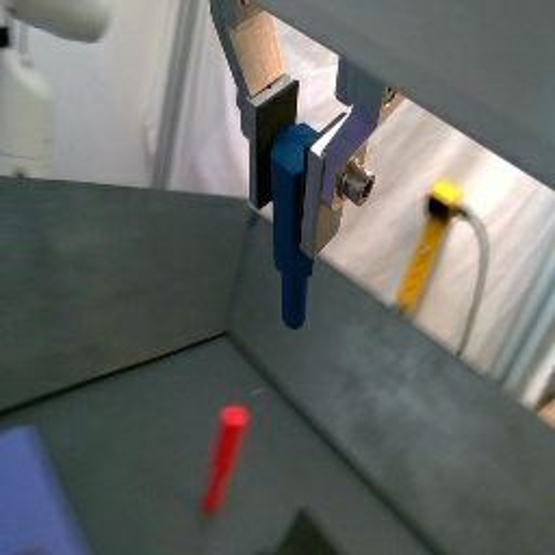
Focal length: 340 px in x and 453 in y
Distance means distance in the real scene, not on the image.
How far does the spot at pixel (521, 341) sit from the spot at pixel (66, 46)?
107.1 centimeters
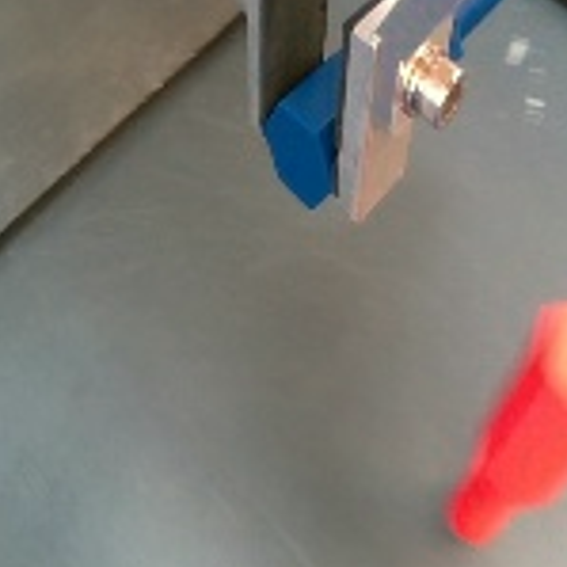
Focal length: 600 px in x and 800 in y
How far does the spot at pixel (218, 51) sit from the spot at pixel (313, 275)?
11.2 centimeters
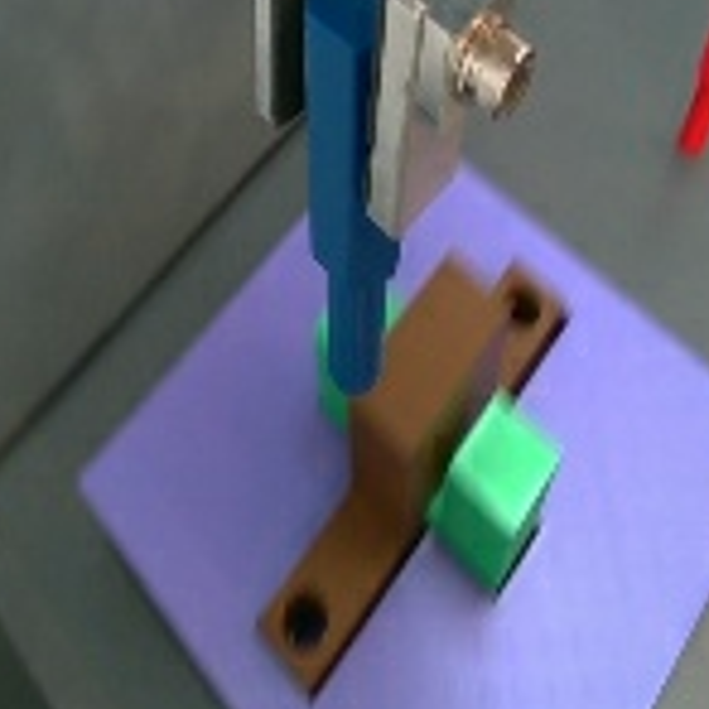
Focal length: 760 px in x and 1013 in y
How far does the spot at pixel (687, 619) sit from the spot at pixel (229, 595)?
18.9 centimeters
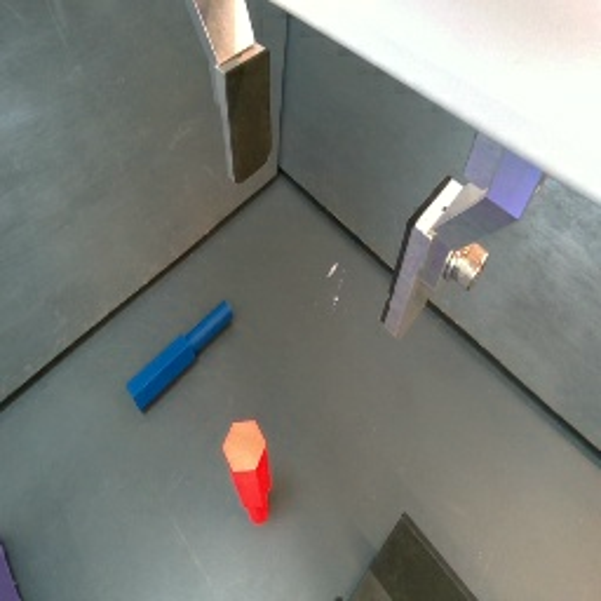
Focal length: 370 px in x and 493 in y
How far does the spot at pixel (221, 451) sit from the spot at pixel (163, 90)?
26.5 centimeters
